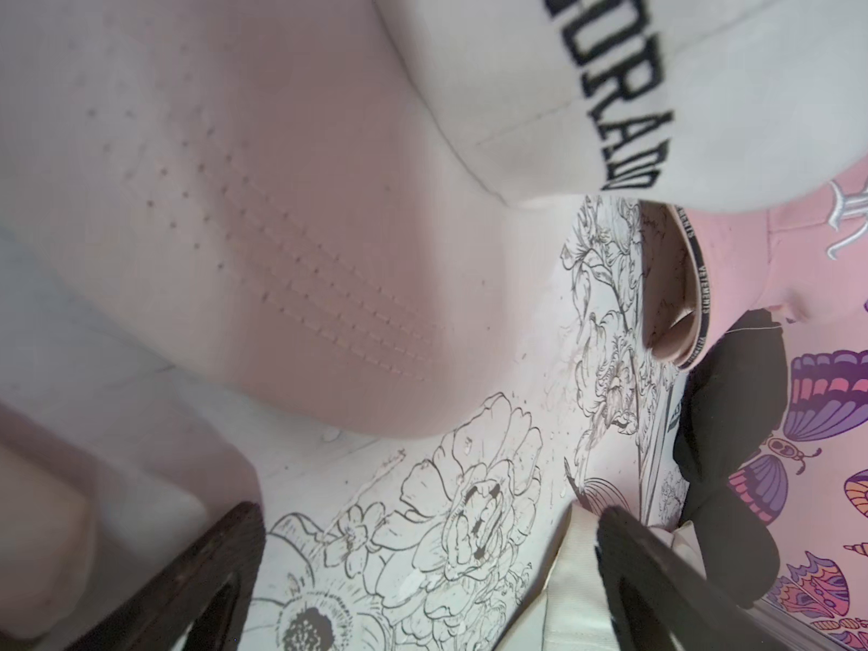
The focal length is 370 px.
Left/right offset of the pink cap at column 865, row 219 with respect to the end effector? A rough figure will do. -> Looks like 25 cm to the right.
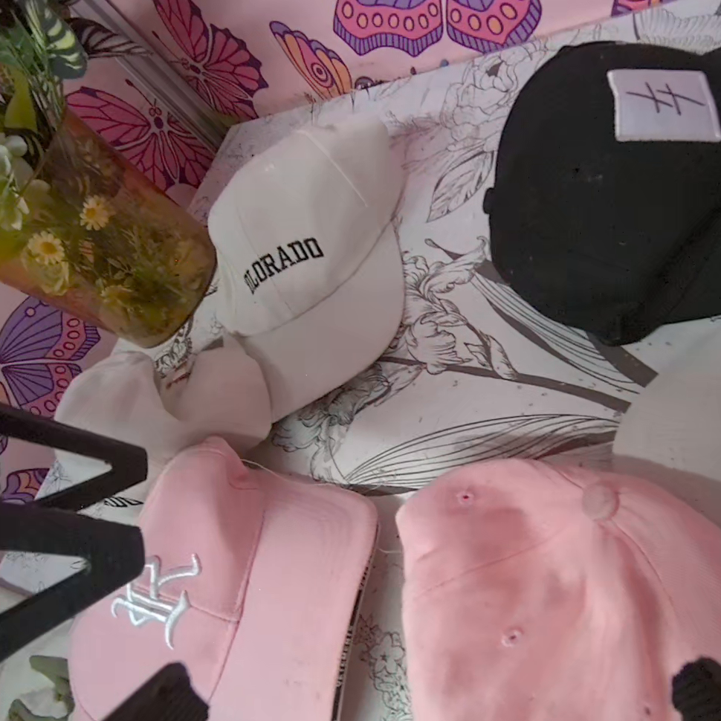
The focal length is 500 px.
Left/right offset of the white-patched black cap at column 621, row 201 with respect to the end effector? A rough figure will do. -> Looks like 8 cm to the right.
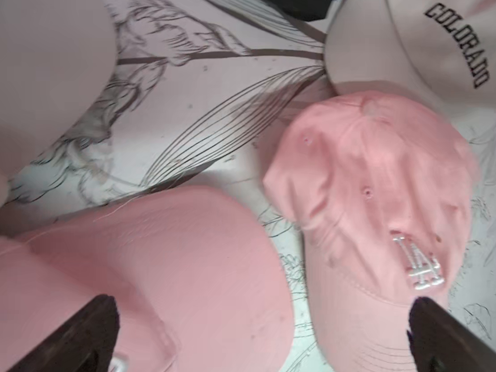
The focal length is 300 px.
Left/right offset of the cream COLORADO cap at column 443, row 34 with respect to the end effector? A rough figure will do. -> Looks like 16 cm to the right.
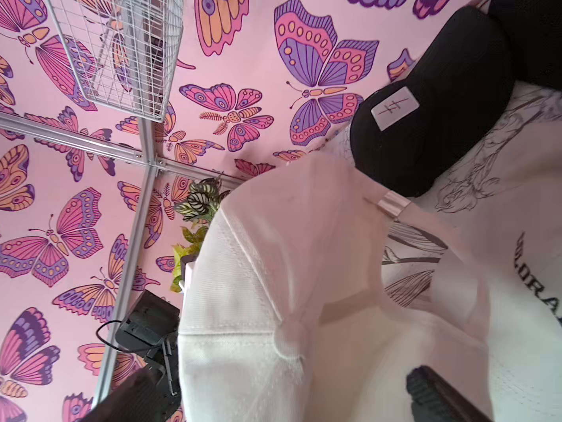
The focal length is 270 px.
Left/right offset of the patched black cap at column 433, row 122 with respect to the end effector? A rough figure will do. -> Looks like 18 cm to the right.
